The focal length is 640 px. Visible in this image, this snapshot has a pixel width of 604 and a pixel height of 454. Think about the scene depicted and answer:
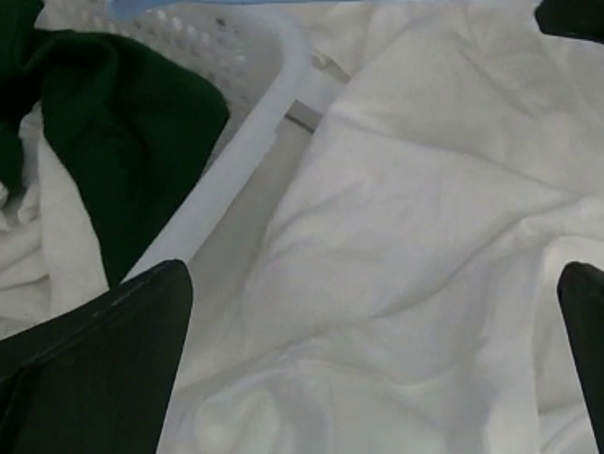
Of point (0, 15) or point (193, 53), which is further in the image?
point (193, 53)

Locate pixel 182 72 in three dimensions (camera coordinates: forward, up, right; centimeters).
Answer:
(33.9, 8.1, -6.2)

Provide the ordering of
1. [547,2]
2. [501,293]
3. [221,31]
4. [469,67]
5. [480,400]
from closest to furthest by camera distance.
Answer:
[547,2] → [480,400] → [501,293] → [221,31] → [469,67]

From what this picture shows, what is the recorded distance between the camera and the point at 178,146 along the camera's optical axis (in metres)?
0.329

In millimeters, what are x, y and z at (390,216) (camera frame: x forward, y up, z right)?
(348, 6, 49)

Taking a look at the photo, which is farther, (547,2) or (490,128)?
(490,128)

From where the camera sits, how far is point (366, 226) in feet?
1.142

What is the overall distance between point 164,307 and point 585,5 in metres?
0.195

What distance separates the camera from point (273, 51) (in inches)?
12.54

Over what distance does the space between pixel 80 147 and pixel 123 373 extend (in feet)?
0.775

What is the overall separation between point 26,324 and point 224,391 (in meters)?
0.152

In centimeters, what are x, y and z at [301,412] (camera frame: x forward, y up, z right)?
(25.5, -7.3, 0.0)

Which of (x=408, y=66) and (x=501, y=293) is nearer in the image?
(x=501, y=293)

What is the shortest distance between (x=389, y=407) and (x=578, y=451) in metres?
0.087

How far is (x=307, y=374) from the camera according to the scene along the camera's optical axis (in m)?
0.252

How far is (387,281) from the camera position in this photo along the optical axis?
339mm

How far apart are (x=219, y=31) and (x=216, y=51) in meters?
0.014

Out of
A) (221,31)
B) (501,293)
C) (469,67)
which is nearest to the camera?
(501,293)

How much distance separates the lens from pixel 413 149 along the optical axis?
0.349 m

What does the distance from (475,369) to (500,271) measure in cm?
5.4

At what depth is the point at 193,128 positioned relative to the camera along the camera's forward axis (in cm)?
33.0

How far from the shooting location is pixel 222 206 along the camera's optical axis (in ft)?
0.911

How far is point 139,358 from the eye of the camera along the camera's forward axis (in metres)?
0.124
